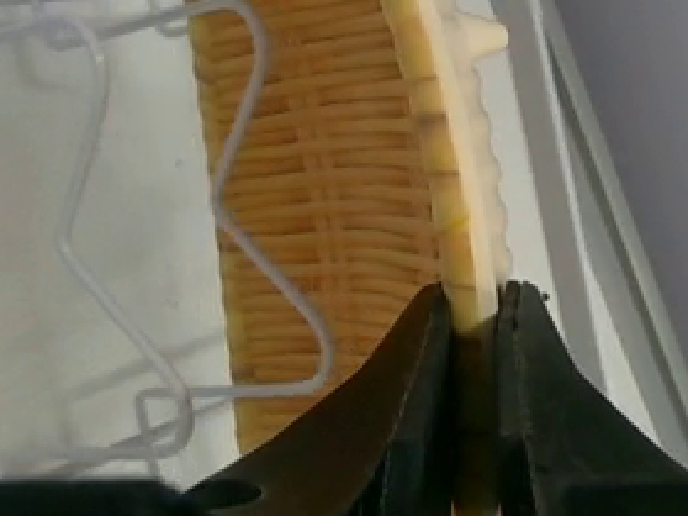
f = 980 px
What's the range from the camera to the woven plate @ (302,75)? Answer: about 7.2 in
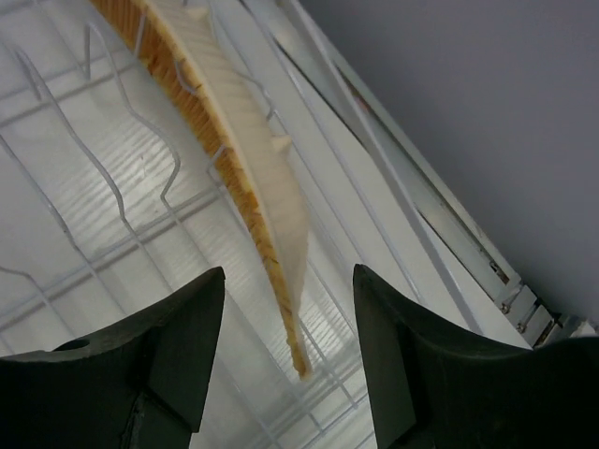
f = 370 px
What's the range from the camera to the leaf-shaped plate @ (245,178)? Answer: about 6.0 in
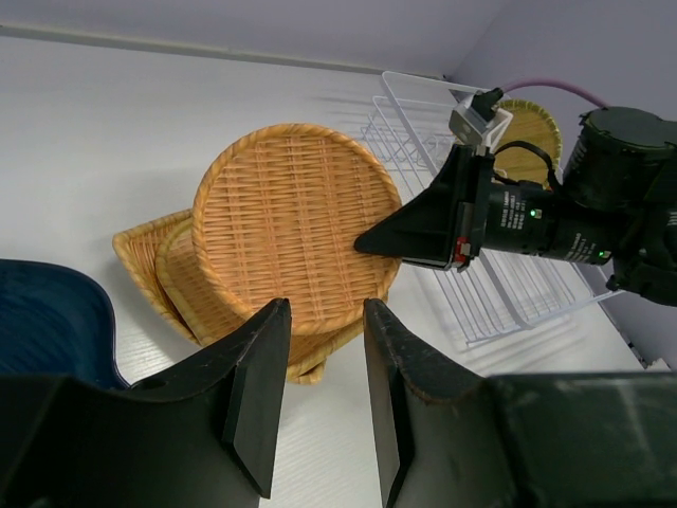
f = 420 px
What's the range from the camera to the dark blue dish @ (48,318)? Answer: about 13.1 in
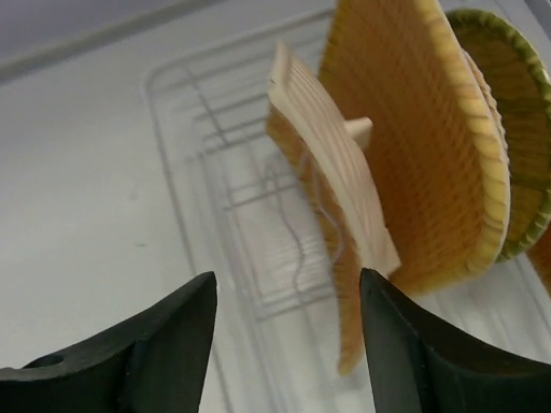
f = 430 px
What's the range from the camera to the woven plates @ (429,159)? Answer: about 9.8 in
